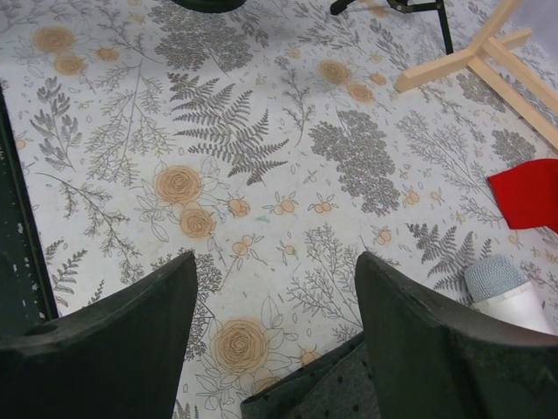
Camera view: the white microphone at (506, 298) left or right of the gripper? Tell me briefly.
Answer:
Should be right.
